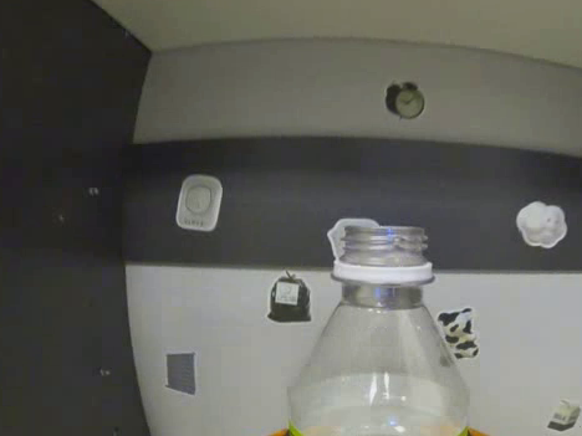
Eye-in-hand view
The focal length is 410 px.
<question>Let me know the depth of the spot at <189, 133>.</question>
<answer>Approximately 32.4 centimeters.</answer>
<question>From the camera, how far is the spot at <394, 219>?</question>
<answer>Approximately 29.4 centimeters.</answer>
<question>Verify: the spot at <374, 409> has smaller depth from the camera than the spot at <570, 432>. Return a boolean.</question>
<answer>True</answer>
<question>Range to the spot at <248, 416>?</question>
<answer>Approximately 29.7 centimeters.</answer>
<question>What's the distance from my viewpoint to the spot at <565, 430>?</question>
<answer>Approximately 25.8 centimeters.</answer>
